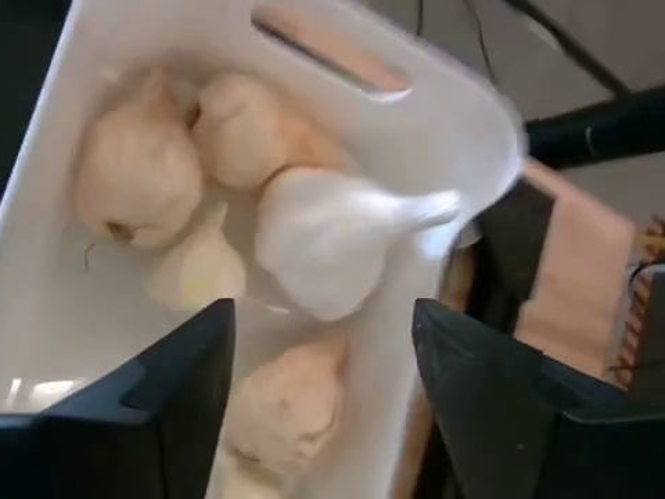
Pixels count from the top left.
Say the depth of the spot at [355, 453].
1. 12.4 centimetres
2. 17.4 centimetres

2

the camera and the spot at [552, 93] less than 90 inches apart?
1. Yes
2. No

1

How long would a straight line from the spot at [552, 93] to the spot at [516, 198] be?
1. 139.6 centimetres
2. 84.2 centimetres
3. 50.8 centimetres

1

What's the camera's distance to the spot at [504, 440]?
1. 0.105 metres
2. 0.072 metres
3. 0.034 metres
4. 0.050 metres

2

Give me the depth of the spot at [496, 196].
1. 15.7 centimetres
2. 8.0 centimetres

1

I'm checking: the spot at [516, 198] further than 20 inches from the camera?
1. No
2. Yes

1

